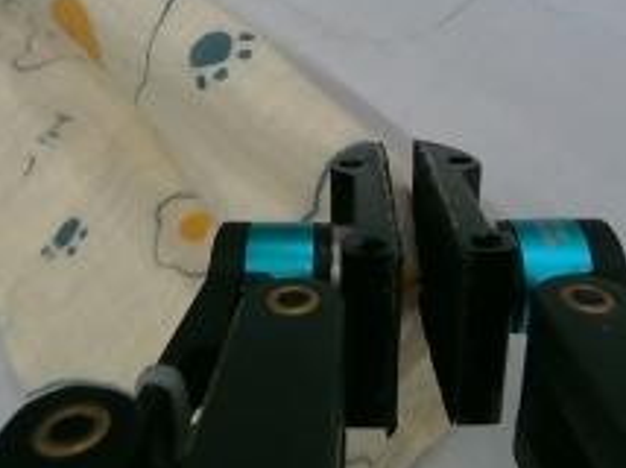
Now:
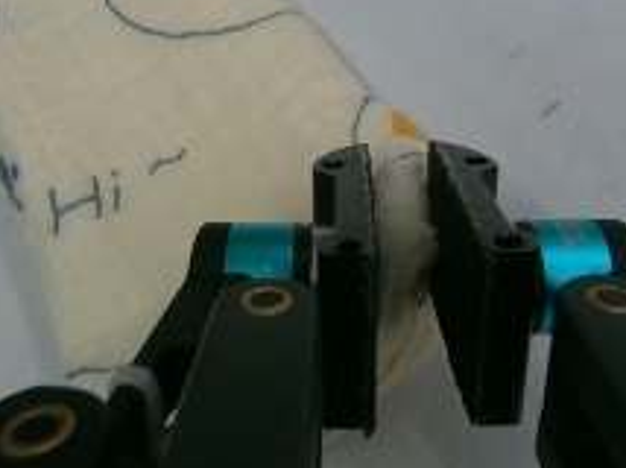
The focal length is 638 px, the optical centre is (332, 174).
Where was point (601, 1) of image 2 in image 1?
[496, 183]
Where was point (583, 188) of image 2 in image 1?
hidden
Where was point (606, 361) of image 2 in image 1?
on the gripper
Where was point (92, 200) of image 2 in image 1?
hidden
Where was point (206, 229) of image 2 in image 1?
on the gripper
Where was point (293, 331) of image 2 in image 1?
on the gripper
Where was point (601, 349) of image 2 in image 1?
on the gripper
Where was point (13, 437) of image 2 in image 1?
on the gripper
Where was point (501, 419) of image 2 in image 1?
on the gripper
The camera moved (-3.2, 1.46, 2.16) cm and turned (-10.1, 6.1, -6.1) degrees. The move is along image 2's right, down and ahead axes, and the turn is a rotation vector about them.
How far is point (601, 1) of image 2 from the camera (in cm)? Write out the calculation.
Same point in image 1: (496, 183)
Lens distortion: small
Corrected for the turn = (496, 183) rotated by (10.1, -6.1, 6.1) degrees = (431, 84)
Shift in x = 431 - 601 = -170 px
Pixels from centre = 431 - 332 = 99 px
Depth = (focal length * move right - pixels from centre * move ahead) / shift = (638 * (-3.2) - 99 * 2.16) / (-170) = (-2041.6 - 213.84) / (-170) = -2255.44 / (-170) = 13.3 cm
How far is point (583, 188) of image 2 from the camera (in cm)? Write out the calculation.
Same point in image 1: hidden, so can't triangulate
Depth by eye: about 11.7 cm
